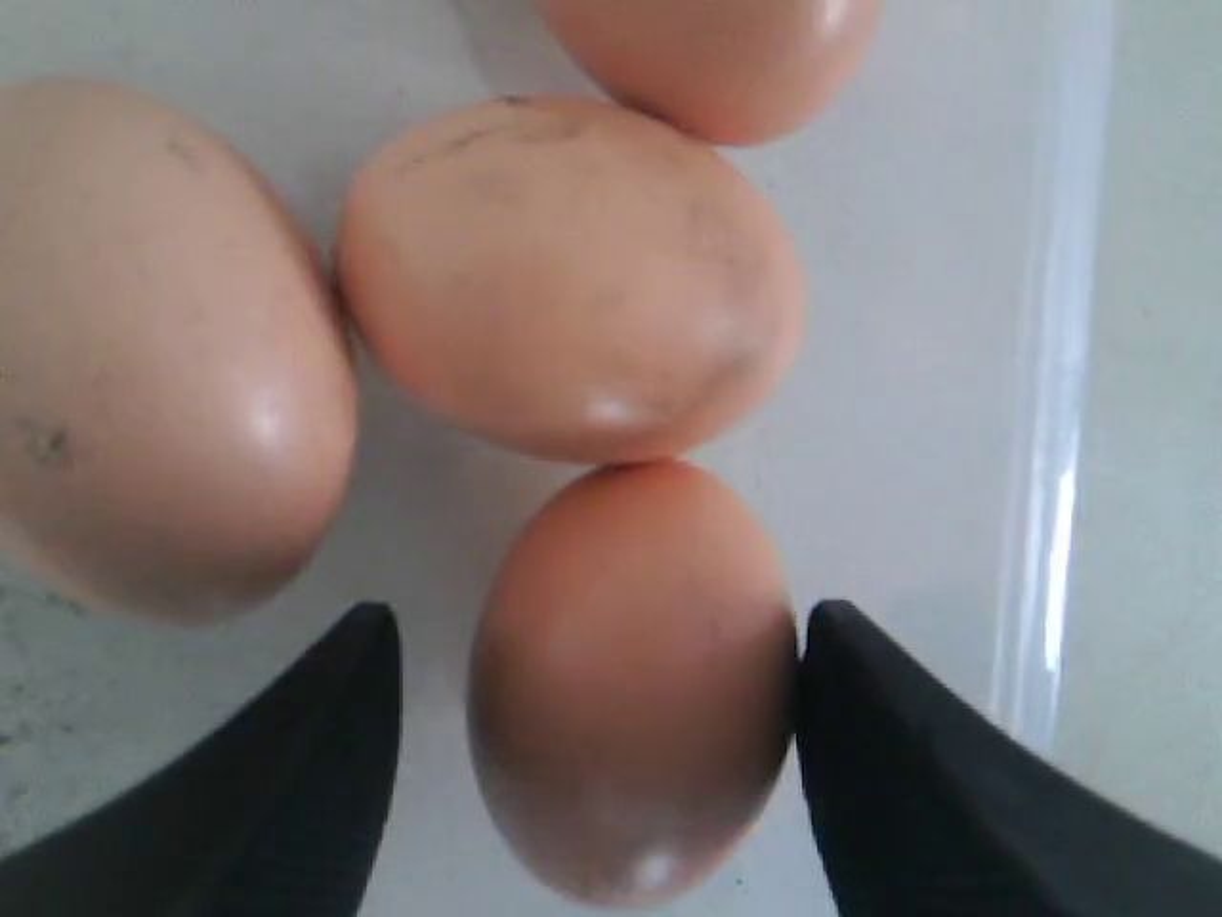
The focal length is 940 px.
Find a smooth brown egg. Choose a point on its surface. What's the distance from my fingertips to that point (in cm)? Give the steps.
Where the fingertips would meet: pixel (604, 668), depth ~ 12.0 cm
Smooth brown egg: pixel (566, 276), depth ~ 9.3 cm
Forward = object depth - fingertip depth = 9.3 - 12.0 = -2.7 cm
Right of the fingertips ~ -0.4 cm
Down from the fingertips ~ -4.6 cm
Straight-line distance = sqrt(forward**2 + right**2 + down**2) = sqrt((-2.7)**2 + (-0.4)**2 + (-4.6)**2) = 5.3 cm
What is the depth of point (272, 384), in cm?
9.0
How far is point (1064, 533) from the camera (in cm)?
17.3
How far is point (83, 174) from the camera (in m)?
0.08
